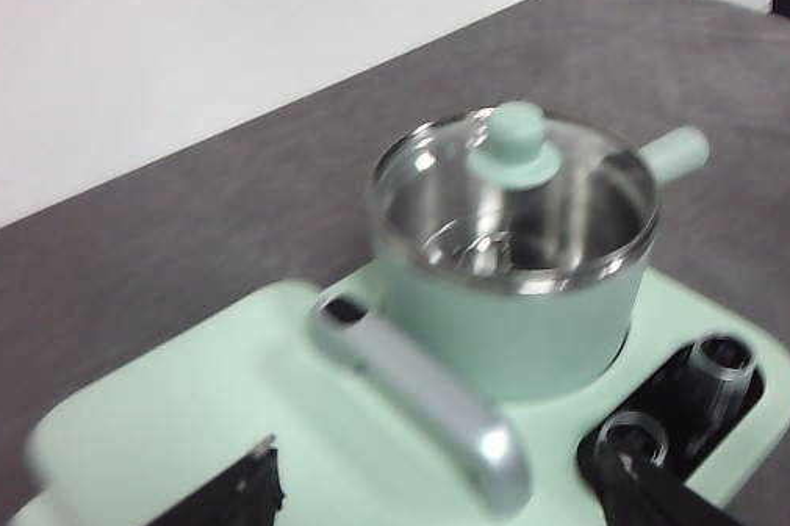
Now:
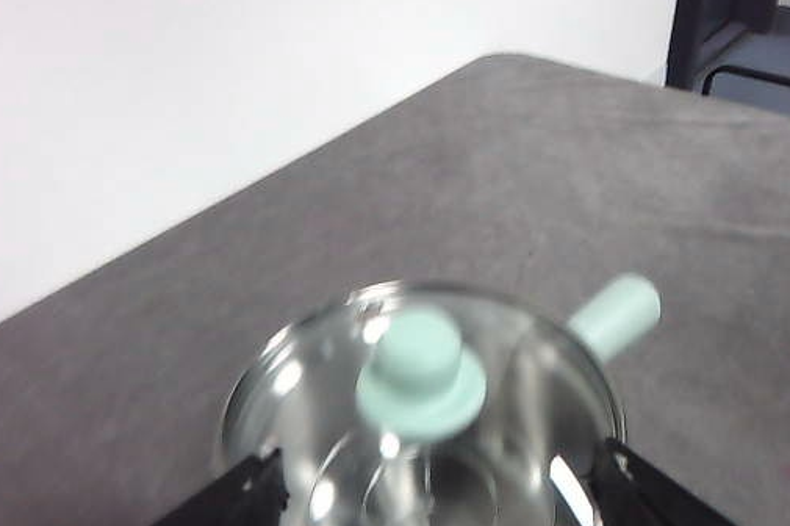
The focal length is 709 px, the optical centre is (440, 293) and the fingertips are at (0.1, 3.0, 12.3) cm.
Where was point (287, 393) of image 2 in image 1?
[421, 172]
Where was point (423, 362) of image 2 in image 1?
[517, 131]
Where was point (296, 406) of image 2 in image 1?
[425, 186]
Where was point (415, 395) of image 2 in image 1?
[508, 159]
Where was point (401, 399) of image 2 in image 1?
[497, 162]
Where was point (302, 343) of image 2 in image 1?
[434, 140]
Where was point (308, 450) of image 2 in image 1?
[429, 213]
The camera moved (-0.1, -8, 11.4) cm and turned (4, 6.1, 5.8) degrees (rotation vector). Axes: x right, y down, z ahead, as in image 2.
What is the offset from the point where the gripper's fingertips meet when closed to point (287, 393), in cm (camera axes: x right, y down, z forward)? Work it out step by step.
Same point in image 1: (421, 172)
Lens distortion: small
With the camera's turn undone = (421, 172) rotated by (-4, -6.1, -5.8) degrees = (336, 228)
Shift in y = 228 - 393 = -165 px
Pixels from centre = 228 - 293 = -65 px
Depth = (focal length * move down - pixels from centre * move ahead) / shift = (709 * (-8) - (-65) * 11.4) / (-165) = (-5672 - (-741)) / (-165) = -4931 / (-165) = 29.9 cm
Right of the camera = (x - centre x) * depth / focal length = (287 - 440) * 29.9 / 709 = -6.5 cm
Down from the camera = (y - centre y) * depth / focal length = (393 - 293) * 29.9 / 709 = 4.2 cm
From the fingertips = (right, down, depth) - fingertips = (-6.5, 4.2, 29.9) - (0.1, 3.0, 12.3) = (-6.6, 1.2, 17.6) cm
Would closing now pinch that exact spot? no
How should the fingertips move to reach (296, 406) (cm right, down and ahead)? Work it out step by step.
Same point in image 1: (425, 186)
Lens distortion: small
With the camera's turn undone = (425, 186) rotated by (-4, -6.1, -5.8) degrees = (341, 241)
Shift in y = 241 - 406 = -165 px
Pixels from centre = 241 - 293 = -52 px
Depth = (focal length * move down - pixels from centre * move ahead) / shift = (709 * (-8) - (-52) * 11.4) / (-165) = (-5672 - (-592.8)) / (-165) = -5079.2 / (-165) = 30.8 cm
Right of the camera = (x - centre x) * depth / focal length = (296 - 440) * 30.8 / 709 = -6.3 cm
Down from the camera = (y - centre y) * depth / focal length = (406 - 293) * 30.8 / 709 = 4.9 cm
From the fingertips = (right, down, depth) - fingertips = (-6.3, 4.9, 30.8) - (0.1, 3.0, 12.3) = (-6.4, 1.9, 18.5) cm
Would closing now pinch that exact spot? no
